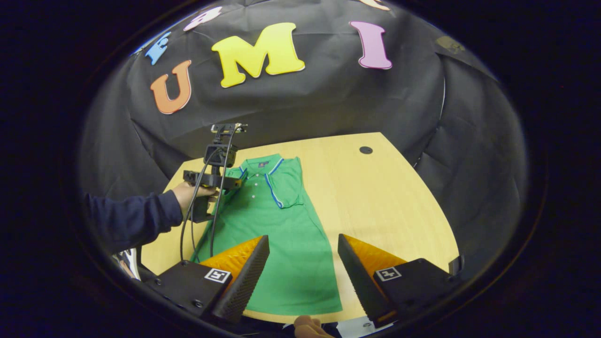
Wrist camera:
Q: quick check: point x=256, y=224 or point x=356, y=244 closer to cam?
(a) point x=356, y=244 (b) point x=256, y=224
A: a
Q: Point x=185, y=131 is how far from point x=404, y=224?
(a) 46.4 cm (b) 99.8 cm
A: b
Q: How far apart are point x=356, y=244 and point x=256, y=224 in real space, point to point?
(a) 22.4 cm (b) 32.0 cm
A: b
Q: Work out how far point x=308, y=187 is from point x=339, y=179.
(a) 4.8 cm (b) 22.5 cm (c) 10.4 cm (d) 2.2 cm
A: c
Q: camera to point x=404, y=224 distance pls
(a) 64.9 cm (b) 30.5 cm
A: b
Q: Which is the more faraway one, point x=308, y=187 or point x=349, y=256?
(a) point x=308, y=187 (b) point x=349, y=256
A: a
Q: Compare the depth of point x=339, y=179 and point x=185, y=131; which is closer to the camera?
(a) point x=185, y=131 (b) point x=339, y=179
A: b
